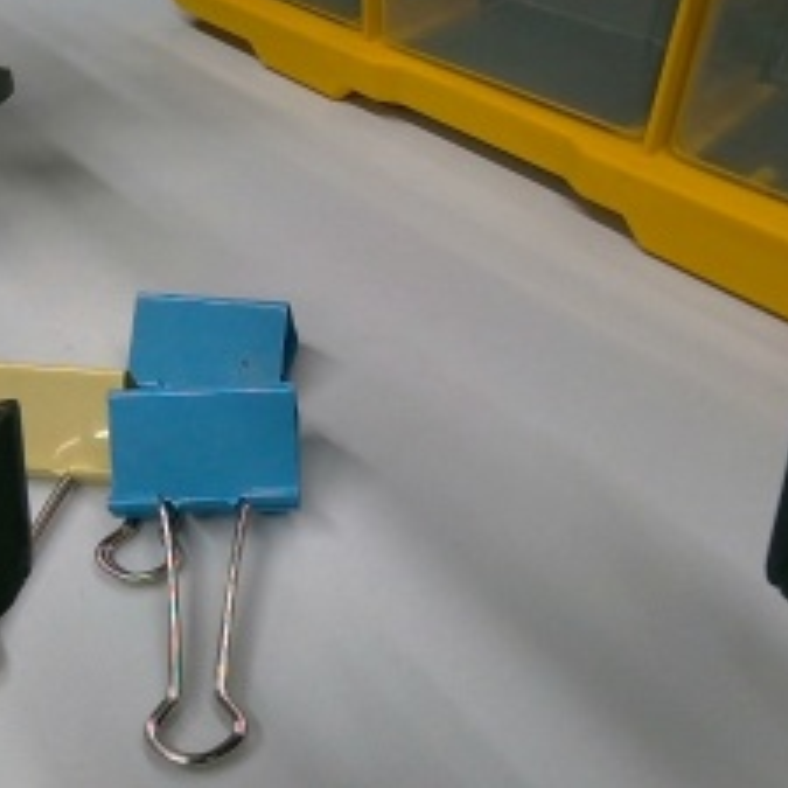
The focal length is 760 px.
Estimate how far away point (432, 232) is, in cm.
24.3
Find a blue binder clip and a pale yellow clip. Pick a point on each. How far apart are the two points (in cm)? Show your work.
Blue binder clip: pixel (204, 446), depth ≈ 16.7 cm
Pale yellow clip: pixel (61, 394), depth ≈ 18.1 cm
Gap across the image ≈ 3.8 cm
Depth gap = 18.1 - 16.7 = 1.4 cm
Straight-line distance = √(gap across the image² + depth gap²) = √(3.8² + 1.4²) = 4.0 cm
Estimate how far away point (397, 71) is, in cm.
27.5
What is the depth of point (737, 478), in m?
0.172
